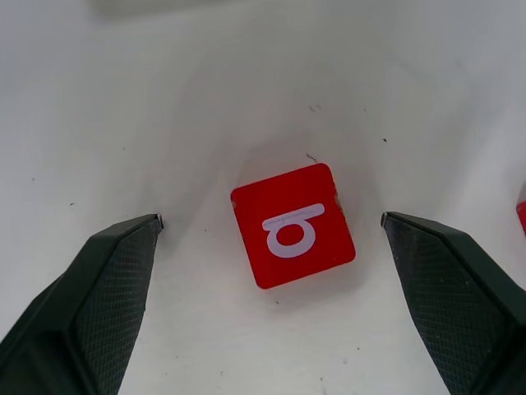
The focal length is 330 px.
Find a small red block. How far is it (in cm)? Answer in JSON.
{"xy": [289, 214], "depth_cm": 9.6}
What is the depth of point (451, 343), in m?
0.069
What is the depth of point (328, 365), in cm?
10.4
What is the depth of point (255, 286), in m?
0.106
